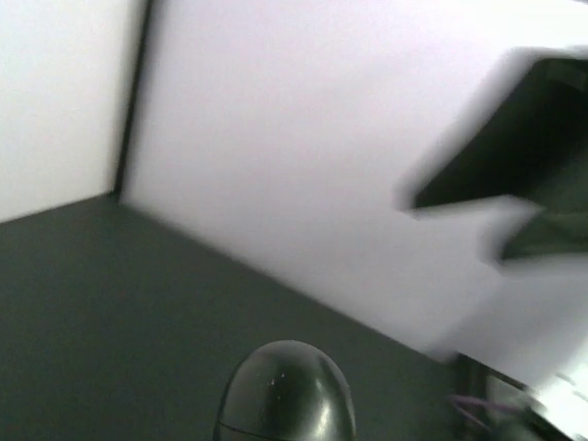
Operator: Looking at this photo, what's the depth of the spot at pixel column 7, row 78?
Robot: 0.621 m
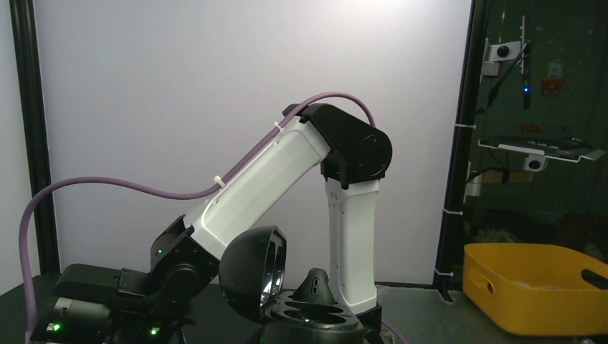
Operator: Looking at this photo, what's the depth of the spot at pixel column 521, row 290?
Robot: 0.600 m
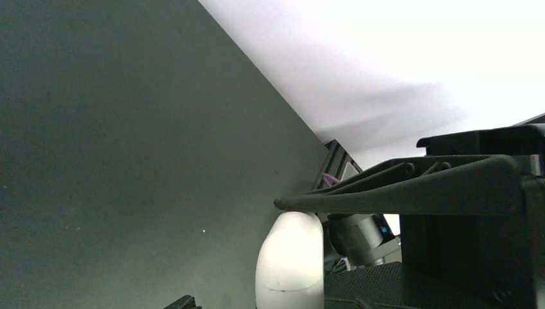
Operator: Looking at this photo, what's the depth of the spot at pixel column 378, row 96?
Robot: 0.626 m
